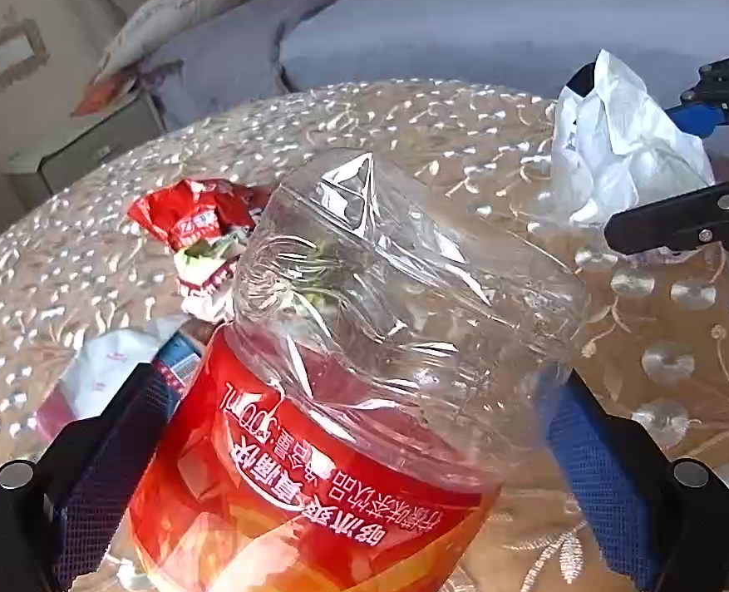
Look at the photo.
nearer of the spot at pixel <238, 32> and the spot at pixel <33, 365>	The spot at pixel <33, 365>.
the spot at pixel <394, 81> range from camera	56.7 cm.
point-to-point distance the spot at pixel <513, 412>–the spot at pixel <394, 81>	54.5 cm.
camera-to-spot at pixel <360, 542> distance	8.6 cm.
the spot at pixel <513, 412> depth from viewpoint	9.5 cm.
